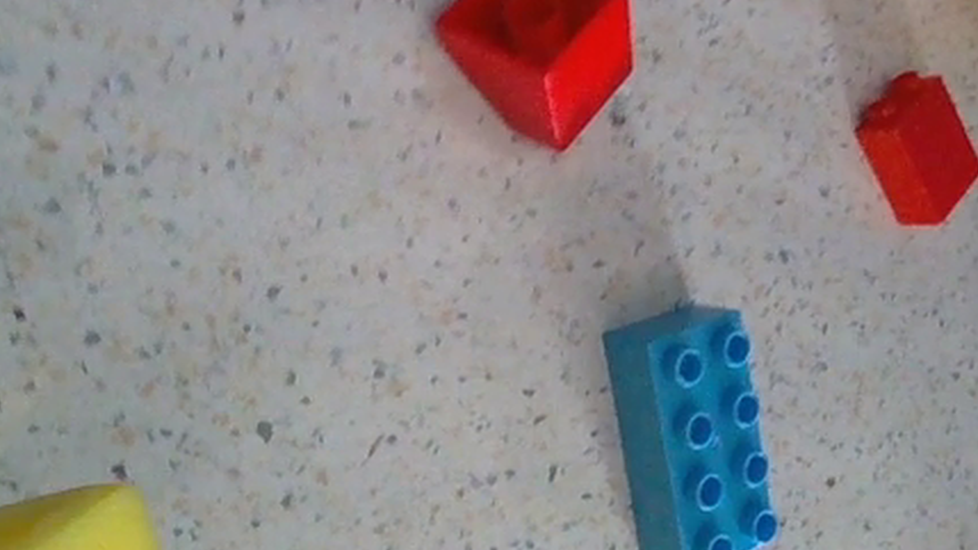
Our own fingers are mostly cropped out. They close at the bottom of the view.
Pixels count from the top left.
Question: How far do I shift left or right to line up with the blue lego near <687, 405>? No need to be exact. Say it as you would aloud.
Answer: right: three centimetres

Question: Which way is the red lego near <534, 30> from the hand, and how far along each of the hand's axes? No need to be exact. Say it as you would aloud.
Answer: left: one centimetre; up: two centimetres; forward: thirteen centimetres

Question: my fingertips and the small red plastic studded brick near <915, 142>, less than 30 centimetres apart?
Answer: yep

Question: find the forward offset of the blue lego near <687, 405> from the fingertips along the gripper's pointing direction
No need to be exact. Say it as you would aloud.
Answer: eleven centimetres

